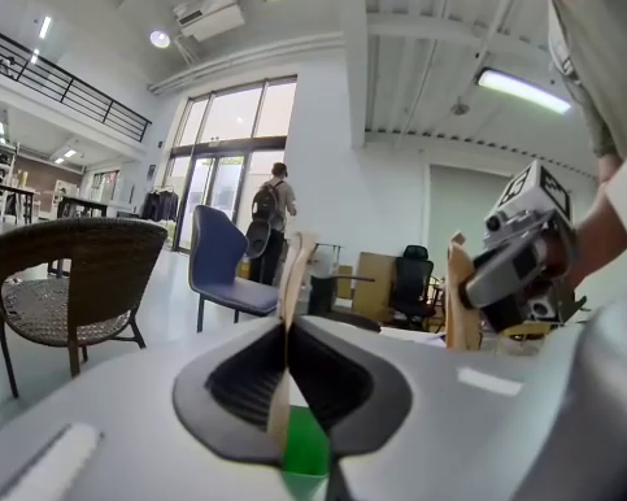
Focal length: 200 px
**Question:** Along the viewing direction, how far away is the surface at column 200, row 168?
**Answer:** 355 cm

**Question:** quick q: the surface at column 243, row 244 under 200 cm from the cam? (yes/no)
**Answer:** yes

**Question:** the depth at the surface at column 348, row 153?
**Answer:** 286 cm

**Question:** how far apart the surface at column 243, row 244 and the surface at column 249, row 139
**Answer:** 316 cm

**Question:** Quick one: depth of the surface at column 125, row 134?
**Answer:** 299 cm

